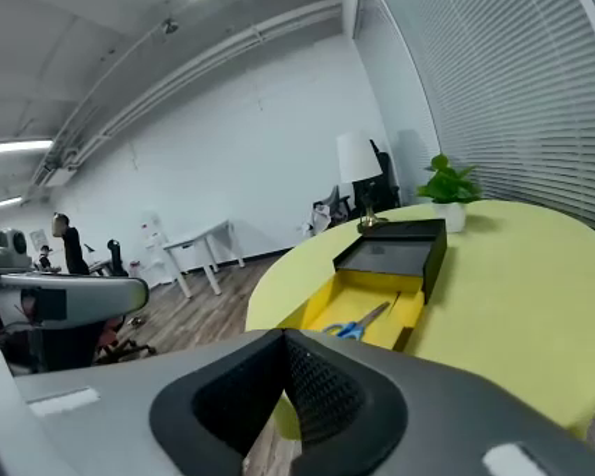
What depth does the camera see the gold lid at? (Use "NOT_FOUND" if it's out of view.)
NOT_FOUND

What's the depth of pixel [173, 264] in this frame?
Roughly 8.0 feet from the viewpoint.

At which pixel can you see the scissors, and how far away, in feet? (Use "NOT_FOUND" if it's out of view.)
[358, 327], 1.2 feet

